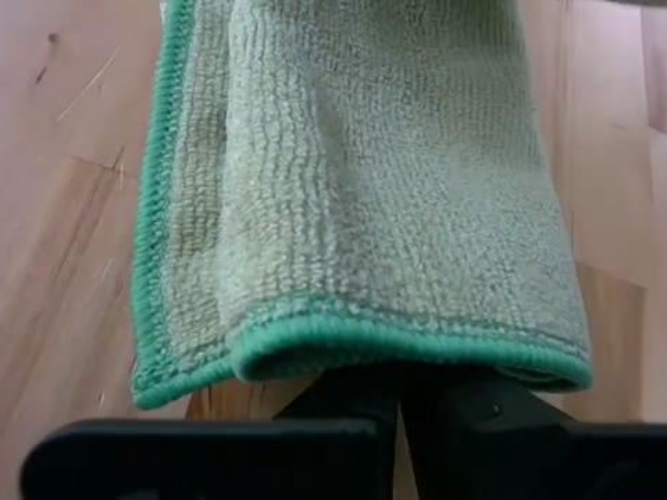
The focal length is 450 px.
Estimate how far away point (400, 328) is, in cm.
7.5
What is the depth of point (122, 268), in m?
0.10
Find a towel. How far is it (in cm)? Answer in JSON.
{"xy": [352, 236], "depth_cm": 8.1}
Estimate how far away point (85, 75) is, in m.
0.11
